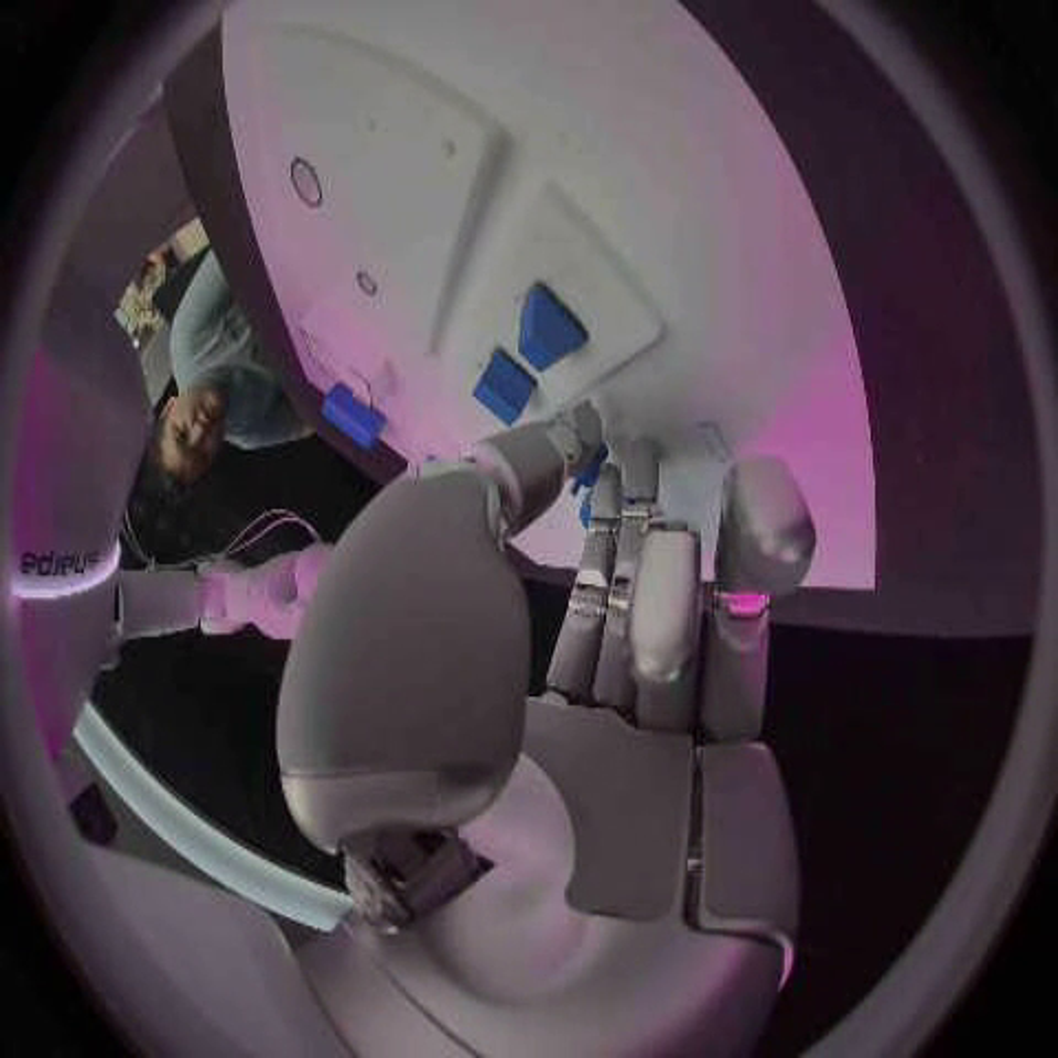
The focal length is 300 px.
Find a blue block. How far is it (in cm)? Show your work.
Pixel: (552, 331)
Edges: (523, 309), (568, 354)
Apparent span = √((568 - 523)² + (354 - 309)²) = 64 px
Real span ≈ 1.9 cm
Distance = focal length · real span / apparent span = 300 · 1.9 / 64 = 8.9 cm
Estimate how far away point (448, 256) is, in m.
0.091
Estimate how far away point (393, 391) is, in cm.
21.8
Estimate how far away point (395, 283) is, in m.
0.112
